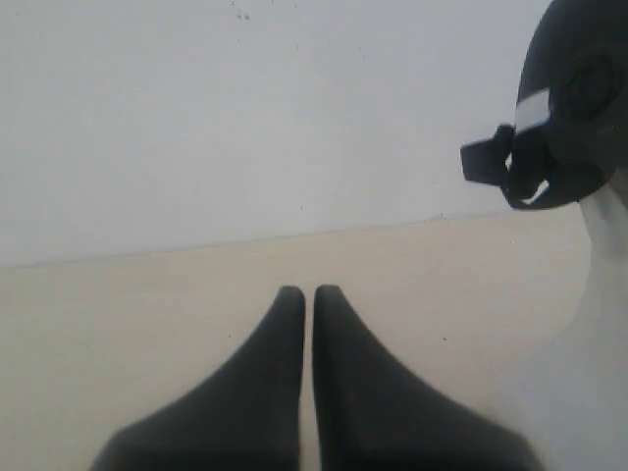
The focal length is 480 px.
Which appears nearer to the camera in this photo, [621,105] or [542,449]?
[621,105]

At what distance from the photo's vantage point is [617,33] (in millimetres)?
228

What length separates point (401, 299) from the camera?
22.65 inches

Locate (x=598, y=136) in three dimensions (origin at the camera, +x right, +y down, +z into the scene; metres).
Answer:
(0.140, -0.038, 0.239)

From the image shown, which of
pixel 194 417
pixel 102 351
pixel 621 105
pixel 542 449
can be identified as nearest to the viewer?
pixel 194 417

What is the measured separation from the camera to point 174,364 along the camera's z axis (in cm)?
48.8

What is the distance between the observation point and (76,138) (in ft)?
2.08

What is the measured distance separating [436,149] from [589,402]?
43.3 cm

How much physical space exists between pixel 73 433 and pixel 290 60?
1.581 ft

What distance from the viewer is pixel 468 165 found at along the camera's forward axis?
33.1 centimetres

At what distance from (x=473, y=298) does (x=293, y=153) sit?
310mm

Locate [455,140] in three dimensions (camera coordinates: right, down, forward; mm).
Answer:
(214, -109, 723)

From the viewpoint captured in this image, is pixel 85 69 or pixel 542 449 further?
pixel 85 69

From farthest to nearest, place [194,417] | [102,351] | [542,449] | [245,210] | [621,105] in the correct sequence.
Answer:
[245,210] → [102,351] → [542,449] → [621,105] → [194,417]

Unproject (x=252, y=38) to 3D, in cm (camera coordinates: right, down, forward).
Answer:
(-7.7, -22.4, 62.1)

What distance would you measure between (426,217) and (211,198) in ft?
1.11

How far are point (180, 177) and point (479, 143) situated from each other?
0.45 metres

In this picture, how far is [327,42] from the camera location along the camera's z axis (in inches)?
25.05

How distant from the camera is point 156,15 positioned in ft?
1.95

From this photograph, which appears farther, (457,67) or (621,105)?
(457,67)

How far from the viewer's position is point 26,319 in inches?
22.45

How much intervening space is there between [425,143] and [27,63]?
0.53 metres

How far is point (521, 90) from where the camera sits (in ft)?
1.04
